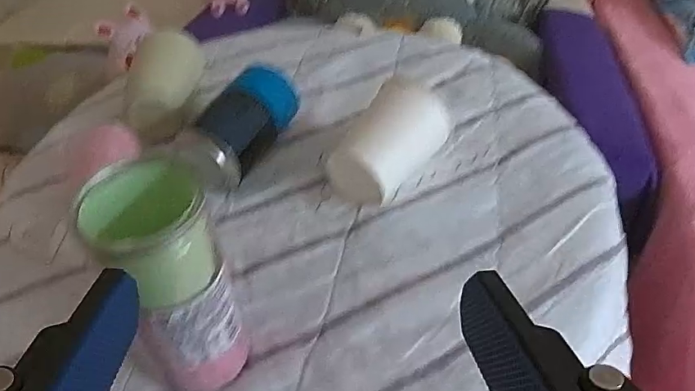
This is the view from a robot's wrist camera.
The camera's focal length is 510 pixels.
1. Looking at the picture, what's the actual width of the white paper cup near (388,143)? No need to be exact.
Roughly 6 cm.
2. What's the distance to the white paper cup near (388,143) from the camera position? No need to be exact.
Somewhere near 36 cm.
3. The white paper cup near (388,143), length end to end? No need to be exact.
I'd put the white paper cup near (388,143) at 11 cm.
4. Tell me the distance between the pale green cup near (164,77) and the small pink cup near (102,150). No need to be exact.
I'd say 11 cm.
5. please estimate depth for the round table near (388,323)
No need to be exact.
Maybe 29 cm.
